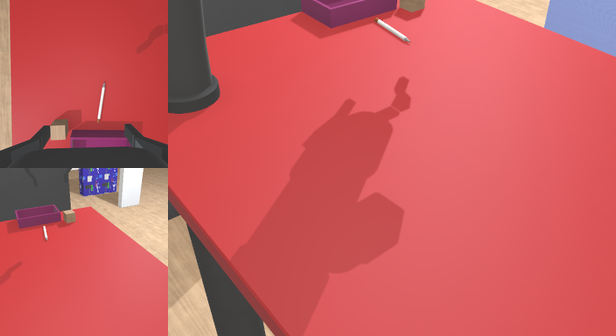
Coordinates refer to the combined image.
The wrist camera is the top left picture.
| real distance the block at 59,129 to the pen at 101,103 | 5 inches |
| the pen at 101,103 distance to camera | 10 inches |
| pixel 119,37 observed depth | 10 inches |
